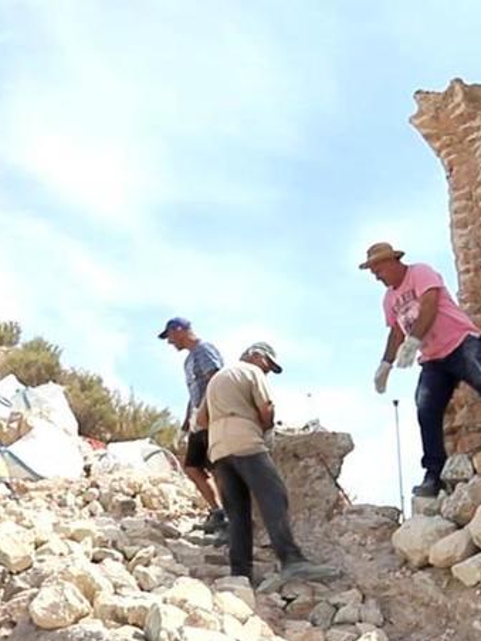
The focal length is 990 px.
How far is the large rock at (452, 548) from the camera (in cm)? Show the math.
Opposite edges: (428, 563), (471, 538)
True span ≈ 26.2 cm
Span in pixels = √((471 - 428)² + (563 - 538)²) = 50 px
Distance = focal length · true span / span in pixels = 990 · 26.2 / 50 = 518.8 cm
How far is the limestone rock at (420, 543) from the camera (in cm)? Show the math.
Opposite edges: (438, 515), (401, 557)
True span ≈ 30.8 cm
Span in pixels = √((438 - 401)² + (557 - 515)²) = 56 px
Distance = focal length · true span / span in pixels = 990 · 30.8 / 56 = 544.5 cm
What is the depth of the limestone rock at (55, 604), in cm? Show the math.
Opposite edges: (31, 622), (81, 591)
True span ≈ 26.6 cm
Span in pixels = √((81 - 31)² + (622 - 591)²) = 59 px
Distance = focal length · true span / span in pixels = 990 · 26.6 / 59 = 446.3 cm
